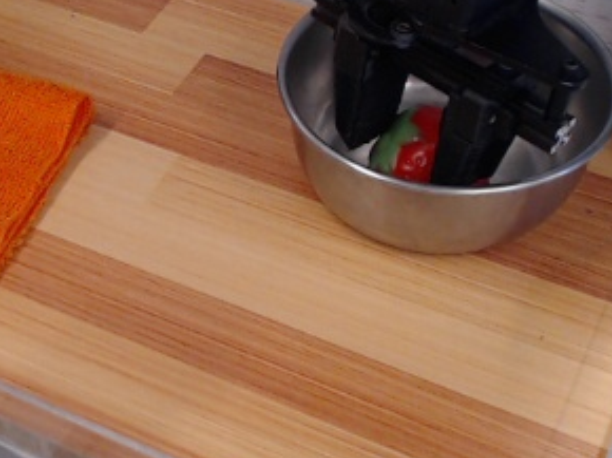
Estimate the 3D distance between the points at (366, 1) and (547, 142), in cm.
7.8
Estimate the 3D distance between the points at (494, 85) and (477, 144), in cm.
2.0
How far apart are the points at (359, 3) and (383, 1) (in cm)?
0.8
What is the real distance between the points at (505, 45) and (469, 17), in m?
0.014
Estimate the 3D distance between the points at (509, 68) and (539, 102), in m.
0.014
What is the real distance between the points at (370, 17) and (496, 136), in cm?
5.8
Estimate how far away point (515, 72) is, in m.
0.407
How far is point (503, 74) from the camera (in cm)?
40.6
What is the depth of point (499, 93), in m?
0.404
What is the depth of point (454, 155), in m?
0.421
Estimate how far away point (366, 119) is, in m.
0.458
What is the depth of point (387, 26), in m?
0.436
